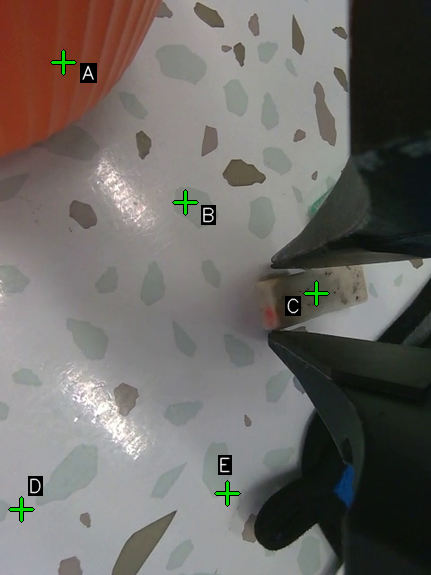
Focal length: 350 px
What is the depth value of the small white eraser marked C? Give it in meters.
Approx. 0.148 metres

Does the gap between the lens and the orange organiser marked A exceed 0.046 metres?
Yes

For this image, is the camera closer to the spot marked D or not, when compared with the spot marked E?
Yes

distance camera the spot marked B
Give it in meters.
Approx. 0.137 metres

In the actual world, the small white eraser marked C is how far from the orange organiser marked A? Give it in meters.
Approx. 0.118 metres

